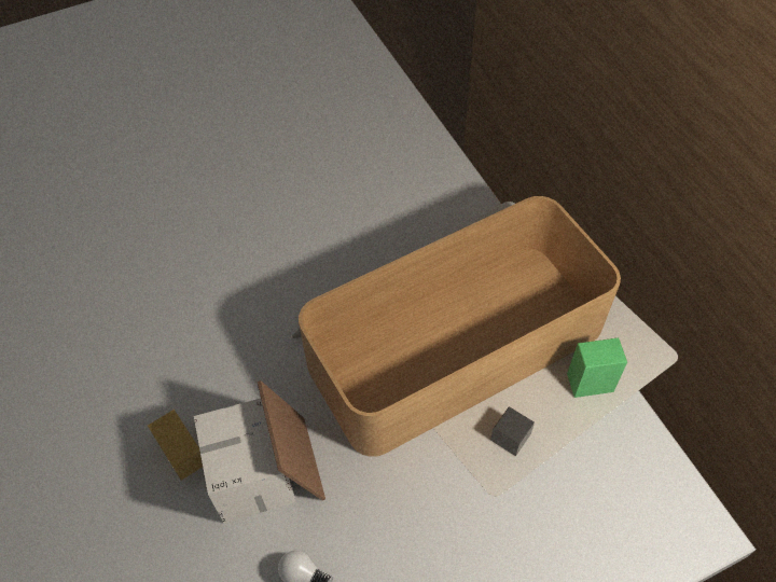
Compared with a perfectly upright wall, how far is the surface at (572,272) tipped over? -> about 0 degrees
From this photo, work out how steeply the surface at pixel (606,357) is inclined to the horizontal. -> about 0 degrees
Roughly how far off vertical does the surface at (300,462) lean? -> about 18 degrees
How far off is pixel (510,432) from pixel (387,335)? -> about 19cm
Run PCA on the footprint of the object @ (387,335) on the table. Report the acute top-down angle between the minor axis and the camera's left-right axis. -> about 62 degrees
